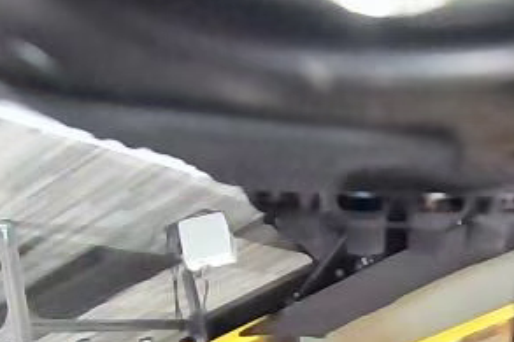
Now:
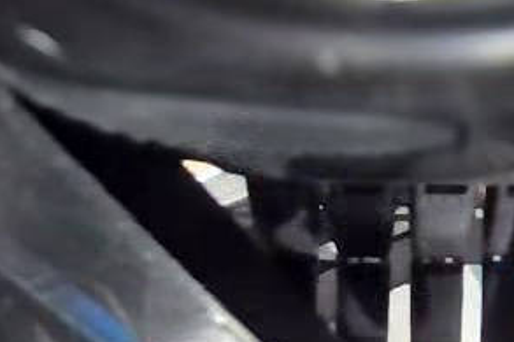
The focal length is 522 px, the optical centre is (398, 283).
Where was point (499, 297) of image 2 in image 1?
on the gripper
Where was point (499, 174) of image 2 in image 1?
on the gripper
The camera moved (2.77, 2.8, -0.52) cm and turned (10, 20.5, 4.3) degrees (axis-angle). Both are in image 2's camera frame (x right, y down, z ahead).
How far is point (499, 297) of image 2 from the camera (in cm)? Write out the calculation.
Same point in image 1: it moves with the camera, so can't triangulate
Depth ≈ 6.3 cm
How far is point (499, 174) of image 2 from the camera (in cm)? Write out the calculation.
Same point in image 1: it moves with the camera, so can't triangulate
Depth ≈ 6.5 cm
